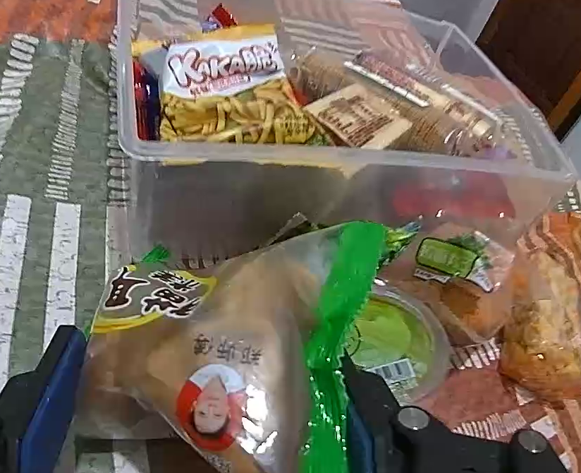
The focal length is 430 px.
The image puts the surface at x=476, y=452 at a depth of 7 centimetres.
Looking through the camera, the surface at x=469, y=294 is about 16 centimetres away.
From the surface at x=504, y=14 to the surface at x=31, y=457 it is 253 centimetres.
